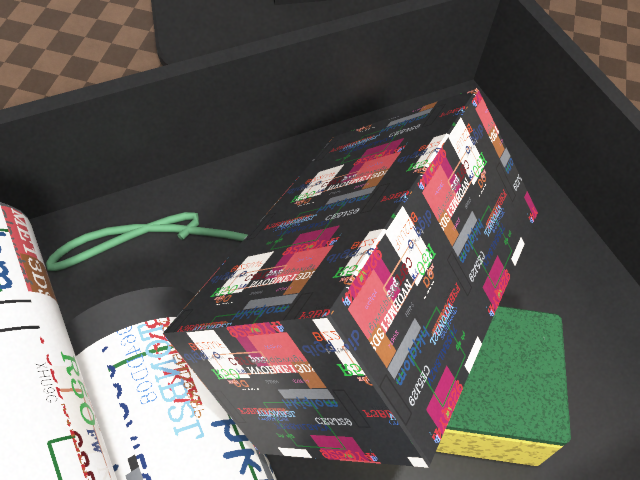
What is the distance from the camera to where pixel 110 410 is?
24.8 cm

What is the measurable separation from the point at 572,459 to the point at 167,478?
18.8cm

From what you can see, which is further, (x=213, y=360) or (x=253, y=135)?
(x=253, y=135)

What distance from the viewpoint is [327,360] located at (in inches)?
7.52

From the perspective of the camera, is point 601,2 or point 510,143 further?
point 601,2

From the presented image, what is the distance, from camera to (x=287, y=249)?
0.23m

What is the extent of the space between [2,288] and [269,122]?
0.21m

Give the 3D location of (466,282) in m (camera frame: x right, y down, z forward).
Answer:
(0.050, 0.015, 0.233)

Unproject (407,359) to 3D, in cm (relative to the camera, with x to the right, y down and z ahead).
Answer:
(2.6, 3.5, 20.1)

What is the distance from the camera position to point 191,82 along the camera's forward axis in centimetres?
33.9

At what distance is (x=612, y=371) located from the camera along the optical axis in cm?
33.8

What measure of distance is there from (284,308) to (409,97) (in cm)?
26.8

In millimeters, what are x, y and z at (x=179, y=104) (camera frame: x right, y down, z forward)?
(-72, -70, 347)

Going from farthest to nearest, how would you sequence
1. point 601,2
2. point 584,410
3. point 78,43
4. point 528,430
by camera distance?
1. point 601,2
2. point 78,43
3. point 584,410
4. point 528,430

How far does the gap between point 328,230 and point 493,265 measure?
0.07 metres

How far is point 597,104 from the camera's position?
349 mm

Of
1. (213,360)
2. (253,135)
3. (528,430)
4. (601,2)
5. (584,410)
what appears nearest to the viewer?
(213,360)

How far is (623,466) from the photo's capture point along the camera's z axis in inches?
12.29

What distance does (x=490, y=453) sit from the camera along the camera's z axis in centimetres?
30.1

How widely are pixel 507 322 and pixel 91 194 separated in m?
0.23

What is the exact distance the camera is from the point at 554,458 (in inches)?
12.30
